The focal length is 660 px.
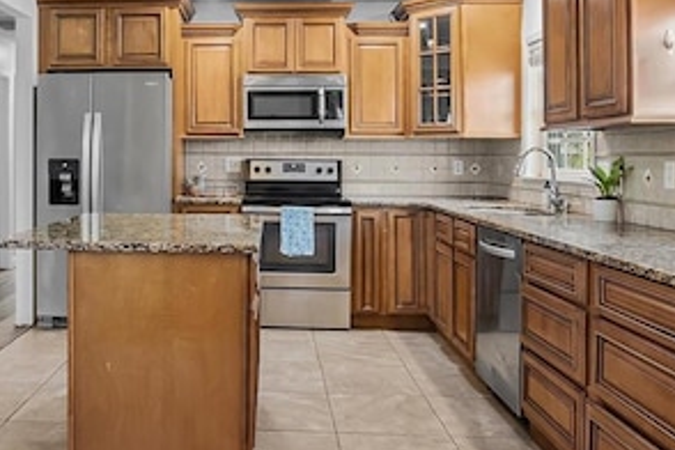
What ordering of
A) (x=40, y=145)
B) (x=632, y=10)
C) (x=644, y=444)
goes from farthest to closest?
(x=40, y=145) > (x=632, y=10) > (x=644, y=444)

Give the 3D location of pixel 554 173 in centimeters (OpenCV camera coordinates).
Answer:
(123, -33, 418)

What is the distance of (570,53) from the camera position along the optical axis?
132 inches

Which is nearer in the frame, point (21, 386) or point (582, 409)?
point (582, 409)

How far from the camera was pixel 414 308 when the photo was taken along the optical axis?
16.2 ft

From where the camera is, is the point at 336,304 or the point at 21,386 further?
the point at 336,304

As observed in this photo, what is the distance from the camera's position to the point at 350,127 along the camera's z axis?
5.16 m

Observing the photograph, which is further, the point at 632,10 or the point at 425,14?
the point at 425,14

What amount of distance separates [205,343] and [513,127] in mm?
3254

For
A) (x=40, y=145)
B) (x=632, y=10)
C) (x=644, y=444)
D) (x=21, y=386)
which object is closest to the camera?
(x=644, y=444)

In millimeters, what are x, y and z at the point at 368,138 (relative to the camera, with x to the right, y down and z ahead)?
(212, -699, 5328)

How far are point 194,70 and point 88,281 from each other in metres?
2.96

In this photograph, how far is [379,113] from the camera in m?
5.17

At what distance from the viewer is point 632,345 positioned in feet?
7.55

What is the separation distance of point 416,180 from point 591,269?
302 centimetres

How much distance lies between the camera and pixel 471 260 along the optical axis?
12.6 ft

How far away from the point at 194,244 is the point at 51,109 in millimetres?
2809

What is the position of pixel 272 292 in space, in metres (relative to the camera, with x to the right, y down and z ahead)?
(-0.50, 0.47, 4.83)

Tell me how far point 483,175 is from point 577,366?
300 cm

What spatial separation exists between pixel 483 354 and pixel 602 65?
5.12 feet

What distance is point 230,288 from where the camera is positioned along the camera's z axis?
2.38 m

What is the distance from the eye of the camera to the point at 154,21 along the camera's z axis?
14.9ft

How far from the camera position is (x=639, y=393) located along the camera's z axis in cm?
228
